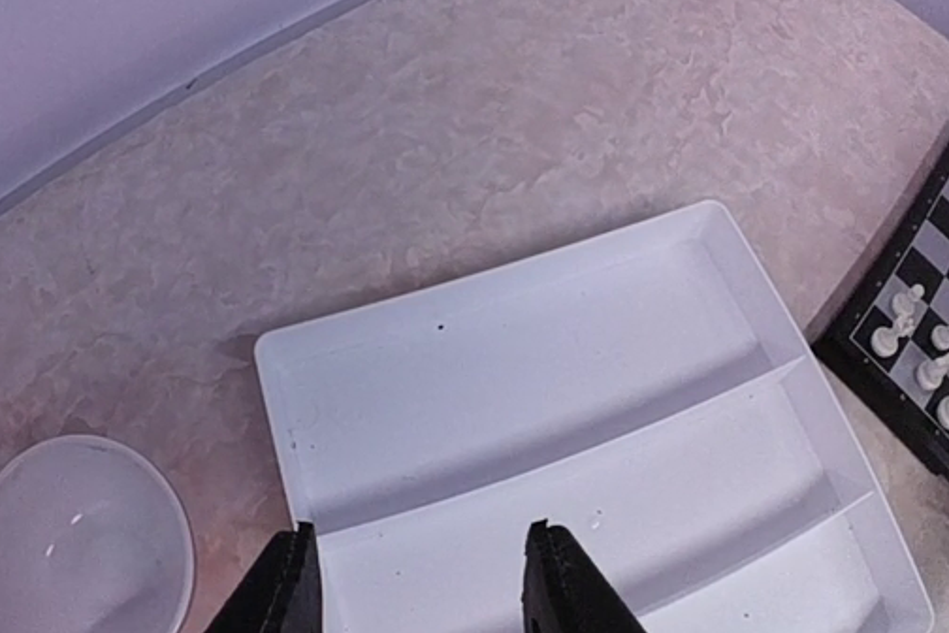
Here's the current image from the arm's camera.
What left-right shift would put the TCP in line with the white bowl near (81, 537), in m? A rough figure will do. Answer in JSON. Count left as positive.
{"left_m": 0.16}
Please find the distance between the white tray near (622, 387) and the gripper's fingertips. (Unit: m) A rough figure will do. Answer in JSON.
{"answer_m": 0.26}
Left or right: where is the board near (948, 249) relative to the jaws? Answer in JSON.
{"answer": "right"}
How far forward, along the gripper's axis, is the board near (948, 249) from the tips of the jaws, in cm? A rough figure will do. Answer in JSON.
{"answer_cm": 24}
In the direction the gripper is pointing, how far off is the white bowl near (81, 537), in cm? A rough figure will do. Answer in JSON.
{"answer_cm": 12}
